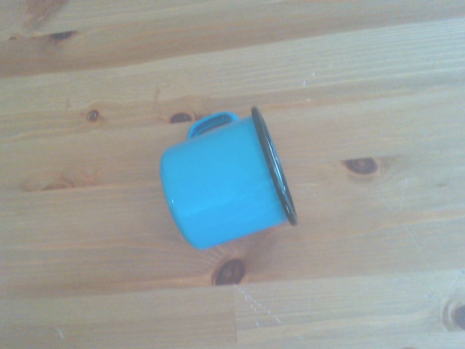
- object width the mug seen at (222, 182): 8 centimetres
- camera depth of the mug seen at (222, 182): 29 centimetres
